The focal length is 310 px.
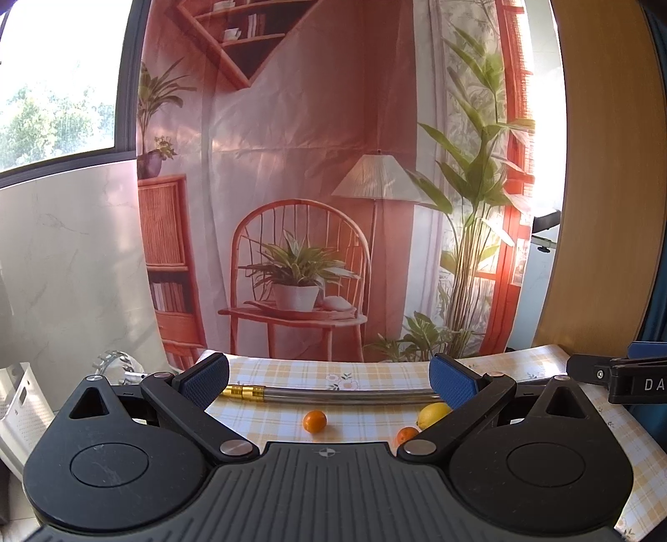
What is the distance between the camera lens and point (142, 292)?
1.125 metres

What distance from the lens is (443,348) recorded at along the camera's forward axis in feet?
3.062

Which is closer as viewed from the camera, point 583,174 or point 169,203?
point 583,174

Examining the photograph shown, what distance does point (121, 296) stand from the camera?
107.0 cm

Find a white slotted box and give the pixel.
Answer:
(21, 413)

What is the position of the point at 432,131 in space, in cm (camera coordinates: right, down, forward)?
(27.8, -39.7, 72.5)

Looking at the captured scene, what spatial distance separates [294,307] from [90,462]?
35.14 inches

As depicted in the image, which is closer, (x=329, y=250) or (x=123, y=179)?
(x=329, y=250)

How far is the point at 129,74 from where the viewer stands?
0.887 meters

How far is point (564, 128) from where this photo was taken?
0.568m

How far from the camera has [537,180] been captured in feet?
2.401

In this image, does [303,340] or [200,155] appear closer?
[200,155]

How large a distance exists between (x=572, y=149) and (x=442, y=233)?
44.8 cm

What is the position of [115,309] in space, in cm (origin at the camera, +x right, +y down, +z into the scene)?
(-86.8, 11.2, 106.2)

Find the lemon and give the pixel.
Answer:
(434,415)

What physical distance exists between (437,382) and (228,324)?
928 mm

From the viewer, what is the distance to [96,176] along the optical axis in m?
0.879

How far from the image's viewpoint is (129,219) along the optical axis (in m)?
1.010

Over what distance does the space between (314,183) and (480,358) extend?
0.608 m
